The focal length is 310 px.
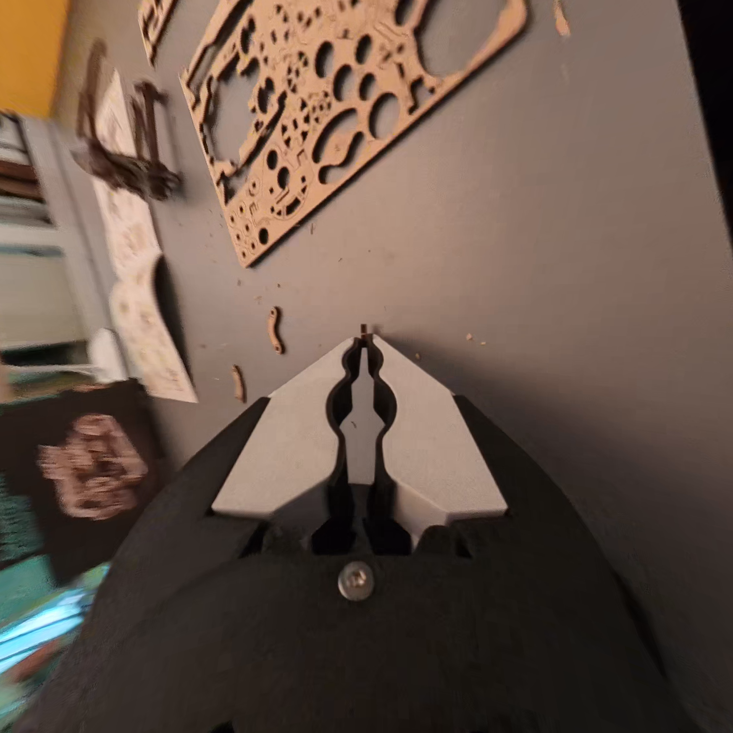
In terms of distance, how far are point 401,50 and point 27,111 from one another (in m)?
0.580

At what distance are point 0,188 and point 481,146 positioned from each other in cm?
306.0

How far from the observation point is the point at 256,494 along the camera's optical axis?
0.068 metres

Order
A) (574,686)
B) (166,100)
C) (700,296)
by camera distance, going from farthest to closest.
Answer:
1. (166,100)
2. (700,296)
3. (574,686)

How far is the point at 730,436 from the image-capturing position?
8.6 cm

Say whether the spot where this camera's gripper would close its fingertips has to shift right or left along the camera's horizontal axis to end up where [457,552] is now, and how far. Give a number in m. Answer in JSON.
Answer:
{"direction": "right", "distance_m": 0.018}

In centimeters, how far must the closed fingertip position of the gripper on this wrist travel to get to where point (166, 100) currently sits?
25.2

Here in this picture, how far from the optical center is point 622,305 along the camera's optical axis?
9.5 cm

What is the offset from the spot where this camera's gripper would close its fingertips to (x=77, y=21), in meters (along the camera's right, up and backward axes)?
(-0.284, 0.326, -0.150)

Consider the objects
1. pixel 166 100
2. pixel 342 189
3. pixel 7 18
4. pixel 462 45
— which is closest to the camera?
pixel 462 45

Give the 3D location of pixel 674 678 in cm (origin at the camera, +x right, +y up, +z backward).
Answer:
(10.5, -10.6, -10.5)

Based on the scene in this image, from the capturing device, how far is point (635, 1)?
0.268 feet

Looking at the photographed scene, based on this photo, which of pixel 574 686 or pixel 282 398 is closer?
pixel 574 686

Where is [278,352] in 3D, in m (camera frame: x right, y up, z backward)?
(-0.058, 0.009, -0.204)

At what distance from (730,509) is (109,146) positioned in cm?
50.7

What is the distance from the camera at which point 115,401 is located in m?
0.382

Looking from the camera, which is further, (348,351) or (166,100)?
(166,100)

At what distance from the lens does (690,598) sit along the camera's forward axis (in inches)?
3.85

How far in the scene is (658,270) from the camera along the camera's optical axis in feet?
0.290

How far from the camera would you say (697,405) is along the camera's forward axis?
0.089 m

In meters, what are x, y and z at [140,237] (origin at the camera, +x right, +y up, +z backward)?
(-0.226, 0.129, -0.308)

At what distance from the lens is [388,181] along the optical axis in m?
0.135

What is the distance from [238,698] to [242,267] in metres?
0.221

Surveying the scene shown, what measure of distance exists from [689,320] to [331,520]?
17.9 centimetres

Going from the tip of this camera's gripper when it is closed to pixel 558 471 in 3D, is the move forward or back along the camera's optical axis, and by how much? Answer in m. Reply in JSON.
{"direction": "back", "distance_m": 0.037}

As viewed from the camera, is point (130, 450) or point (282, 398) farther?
point (130, 450)

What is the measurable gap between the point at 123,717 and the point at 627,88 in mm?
166
